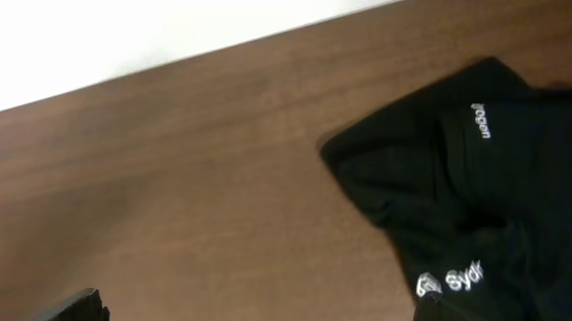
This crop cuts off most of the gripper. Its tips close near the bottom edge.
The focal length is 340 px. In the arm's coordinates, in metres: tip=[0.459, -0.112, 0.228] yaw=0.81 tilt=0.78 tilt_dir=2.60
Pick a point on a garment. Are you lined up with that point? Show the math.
Garment: pixel (461, 166)
Going straight down, the gripper lands at: (312, 300)
Gap right in the picture ≈ 0.136 m
Gap up in the picture ≈ 0.113 m
Picture right, in the arm's axes = (cos(yaw), sin(yaw)) = (cos(0.81), sin(0.81)) = (0.689, 0.724)
Picture up, in the arm's axes = (-sin(yaw), cos(yaw)) = (-0.724, 0.689)
Move = gap right × picture right + gap up × picture up = 0.136 × (0.689, 0.724) + 0.113 × (-0.724, 0.689) = (0.012, 0.176) m
Target = tip + move = (0.459, -0.112) + (0.012, 0.176) = (0.471, 0.064) m
Distance to move = √(0.012² + 0.176²) = 0.176 m
Lined up (within 0.02 m)? 0.176 ≥ 0.02, so no
